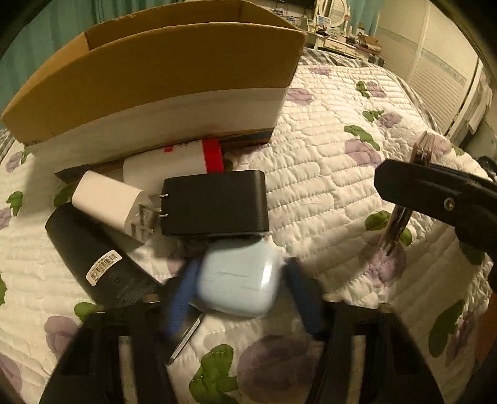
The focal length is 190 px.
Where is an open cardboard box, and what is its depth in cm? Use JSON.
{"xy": [155, 77], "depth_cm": 7.7}
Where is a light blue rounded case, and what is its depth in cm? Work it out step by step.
Pixel: (239, 276)
Opposite edges: (200, 266), (280, 281)
Apparent size = sqrt((280 - 200)**2 + (281 - 266)**2) = 81 px
Actual size ~ 4.5 cm
Distance = focal length * actual size / apparent size = 190 * 4.5 / 81 = 10.6 cm
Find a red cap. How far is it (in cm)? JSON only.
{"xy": [212, 156], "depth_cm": 12.9}
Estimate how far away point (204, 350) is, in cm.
9.0
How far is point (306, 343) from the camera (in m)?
0.090
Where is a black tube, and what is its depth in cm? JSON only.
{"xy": [93, 254], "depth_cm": 9.5}
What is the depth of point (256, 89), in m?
0.104
